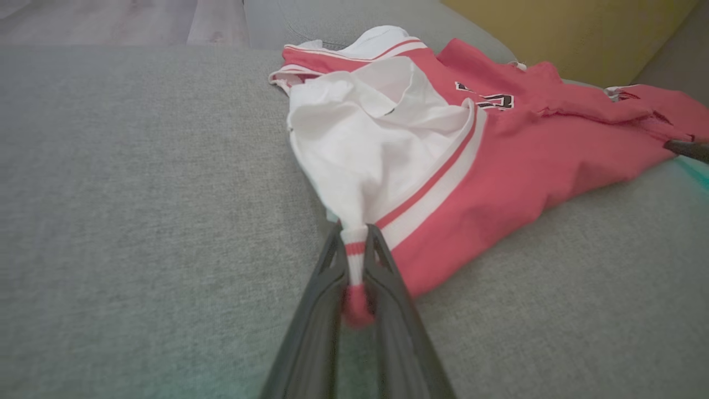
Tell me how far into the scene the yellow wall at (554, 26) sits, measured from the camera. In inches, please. Approx. 23 in.
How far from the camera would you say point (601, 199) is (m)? Approx. 0.18 m.
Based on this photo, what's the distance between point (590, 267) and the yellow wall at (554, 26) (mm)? Approx. 701 mm.
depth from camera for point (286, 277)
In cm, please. Approx. 10 cm.
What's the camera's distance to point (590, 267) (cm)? Approx. 14 cm.
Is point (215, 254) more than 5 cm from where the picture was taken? Yes.
